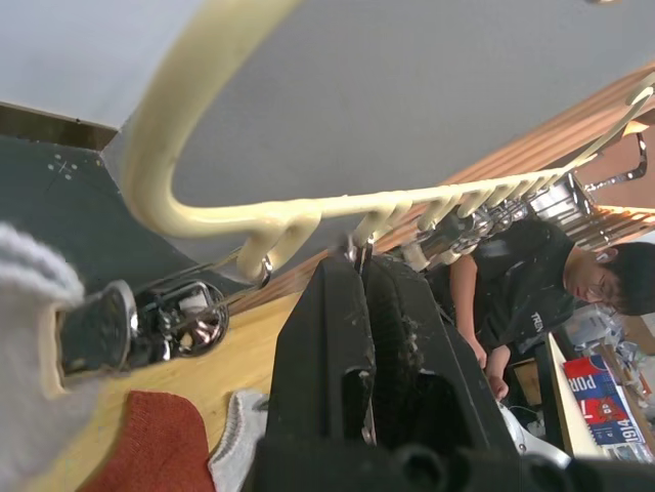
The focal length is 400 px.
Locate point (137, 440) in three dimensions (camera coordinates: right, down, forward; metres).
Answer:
(-0.137, 0.139, 0.288)

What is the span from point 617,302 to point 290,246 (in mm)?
1136

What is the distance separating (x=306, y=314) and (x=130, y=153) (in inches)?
1.80

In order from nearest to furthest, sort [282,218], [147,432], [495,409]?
[495,409], [282,218], [147,432]

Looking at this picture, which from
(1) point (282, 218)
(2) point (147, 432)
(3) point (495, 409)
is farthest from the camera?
(2) point (147, 432)

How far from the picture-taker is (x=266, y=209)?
0.084 metres

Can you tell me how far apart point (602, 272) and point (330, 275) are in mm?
1132

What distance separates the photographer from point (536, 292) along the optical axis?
110.8 cm

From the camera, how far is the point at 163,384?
324 millimetres

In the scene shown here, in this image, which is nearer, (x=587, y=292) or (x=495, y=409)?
(x=495, y=409)

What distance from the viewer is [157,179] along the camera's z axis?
0.256 feet

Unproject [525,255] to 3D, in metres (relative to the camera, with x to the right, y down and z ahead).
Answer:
(0.537, 0.026, 1.096)

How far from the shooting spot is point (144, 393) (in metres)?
0.308

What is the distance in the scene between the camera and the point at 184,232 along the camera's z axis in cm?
8.0

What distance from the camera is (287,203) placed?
0.285ft

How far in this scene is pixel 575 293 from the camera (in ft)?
3.486

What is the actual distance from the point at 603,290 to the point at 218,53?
3.804 ft

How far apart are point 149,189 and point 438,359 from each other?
62 mm

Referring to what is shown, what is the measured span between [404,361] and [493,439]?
0.017 metres

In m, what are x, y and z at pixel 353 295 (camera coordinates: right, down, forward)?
(0.005, 0.009, 0.075)

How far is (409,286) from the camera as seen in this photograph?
3.09 inches

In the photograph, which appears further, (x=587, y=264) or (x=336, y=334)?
(x=587, y=264)
